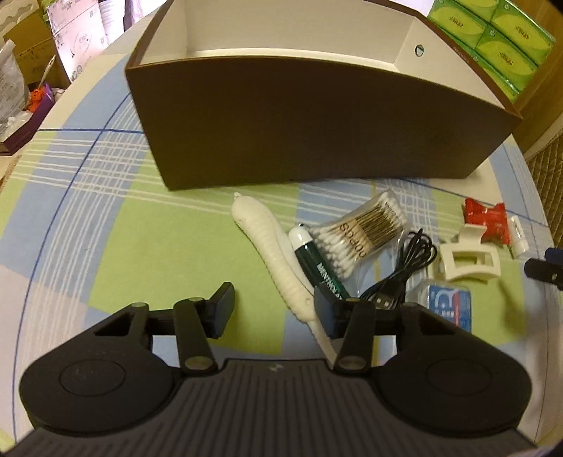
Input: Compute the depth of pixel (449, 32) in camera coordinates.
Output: 35.6 cm
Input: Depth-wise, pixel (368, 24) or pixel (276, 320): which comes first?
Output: pixel (276, 320)
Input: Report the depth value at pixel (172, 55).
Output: 20.3 cm
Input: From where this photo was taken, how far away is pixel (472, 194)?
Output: 25.4 cm
